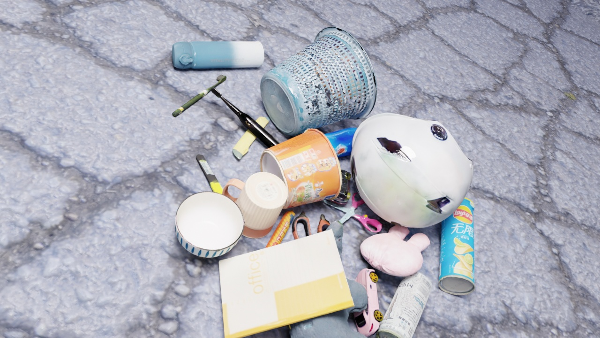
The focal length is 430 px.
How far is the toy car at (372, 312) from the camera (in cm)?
77.4
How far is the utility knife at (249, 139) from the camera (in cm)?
94.8
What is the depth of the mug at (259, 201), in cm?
79.0
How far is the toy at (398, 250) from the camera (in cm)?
85.5
